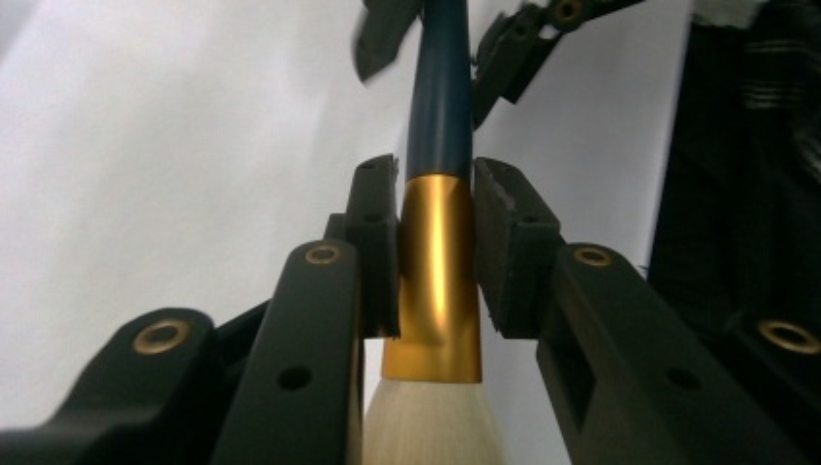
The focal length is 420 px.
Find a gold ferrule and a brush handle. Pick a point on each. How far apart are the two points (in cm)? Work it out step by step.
Gold ferrule: at (434, 353), depth ≈ 8.2 cm
Brush handle: at (440, 132), depth ≈ 9.3 cm
Offset in the image plane ≈ 4.6 cm
Depth offset = 9.3 - 8.2 = 1.1 cm
Total distance = √(offset in the image plane² + depth offset²) = √(4.6² + 1.1²) = 4.7 cm
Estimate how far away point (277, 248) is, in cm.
16.5
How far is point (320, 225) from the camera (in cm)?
16.8
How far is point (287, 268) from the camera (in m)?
0.072
